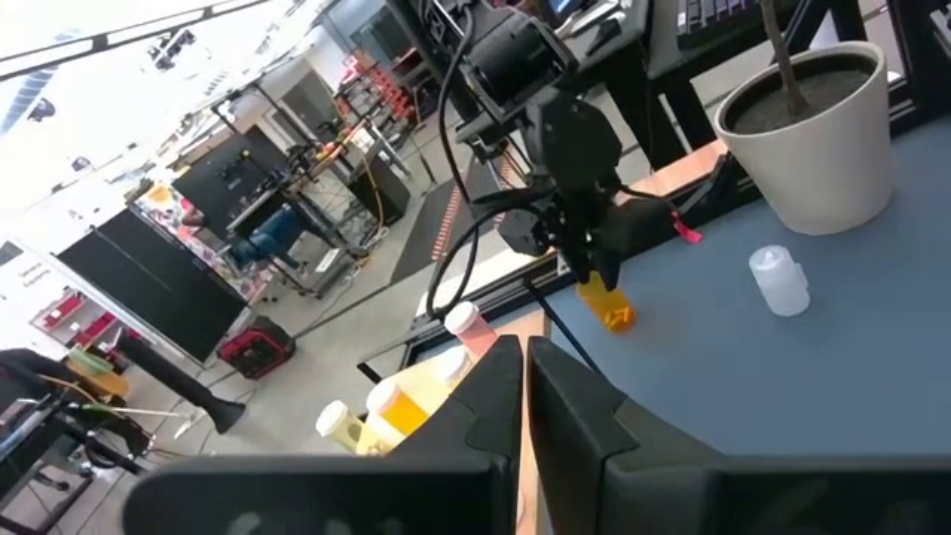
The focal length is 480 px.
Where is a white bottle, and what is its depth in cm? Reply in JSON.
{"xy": [777, 272], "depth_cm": 40.5}
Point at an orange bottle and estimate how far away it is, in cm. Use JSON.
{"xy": [609, 305], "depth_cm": 53.5}
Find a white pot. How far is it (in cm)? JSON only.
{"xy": [818, 164], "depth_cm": 40.8}
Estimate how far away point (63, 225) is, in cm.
425.9
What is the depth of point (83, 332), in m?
4.276
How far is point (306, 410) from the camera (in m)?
2.877
